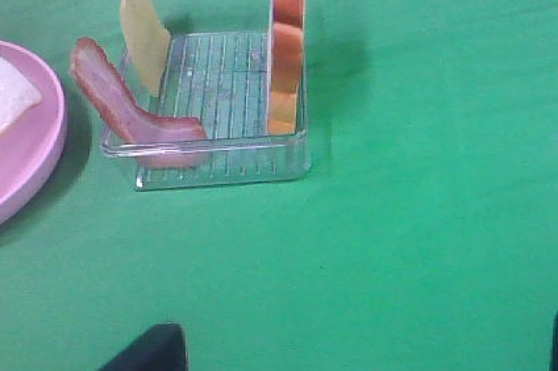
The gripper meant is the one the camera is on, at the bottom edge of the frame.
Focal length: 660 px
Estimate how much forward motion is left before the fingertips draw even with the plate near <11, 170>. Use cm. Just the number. 34.1
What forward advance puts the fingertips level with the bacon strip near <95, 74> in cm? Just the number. 32.2
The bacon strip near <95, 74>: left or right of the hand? left
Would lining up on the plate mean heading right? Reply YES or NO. NO
